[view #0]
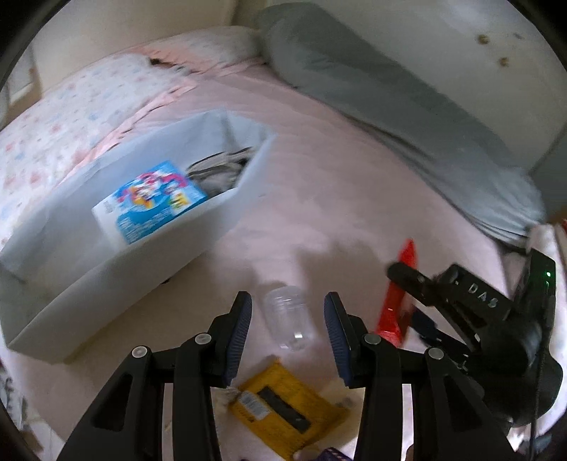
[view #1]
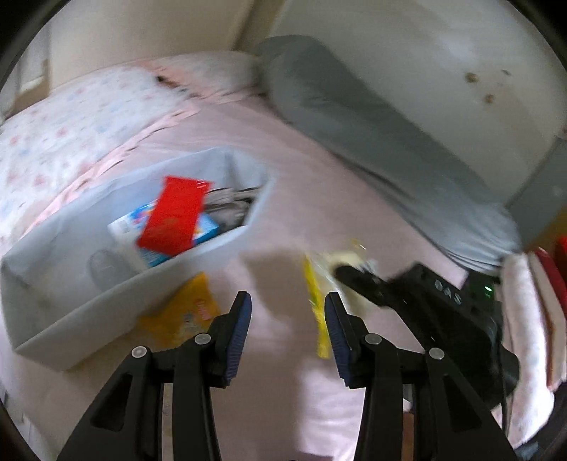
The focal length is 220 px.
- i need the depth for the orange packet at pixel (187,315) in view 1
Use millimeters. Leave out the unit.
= 174
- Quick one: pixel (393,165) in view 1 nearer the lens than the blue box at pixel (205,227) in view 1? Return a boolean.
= false
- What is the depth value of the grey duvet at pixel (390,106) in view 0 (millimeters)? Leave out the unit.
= 438
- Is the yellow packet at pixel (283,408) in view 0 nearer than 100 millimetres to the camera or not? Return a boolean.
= false
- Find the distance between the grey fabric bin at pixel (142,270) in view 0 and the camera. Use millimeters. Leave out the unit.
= 139
